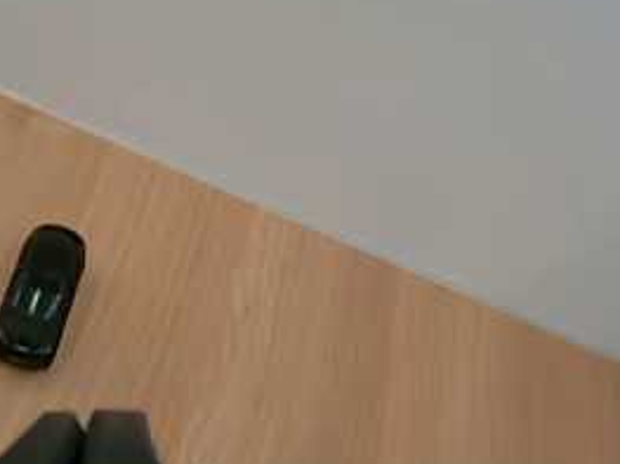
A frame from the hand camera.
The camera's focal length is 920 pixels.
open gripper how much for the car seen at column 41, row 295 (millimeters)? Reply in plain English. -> The span of the car seen at column 41, row 295 from edge to edge is 27 millimeters.
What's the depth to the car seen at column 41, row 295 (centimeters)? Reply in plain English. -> Relative to the camera, the car seen at column 41, row 295 sits at a depth of 37.5 centimeters.
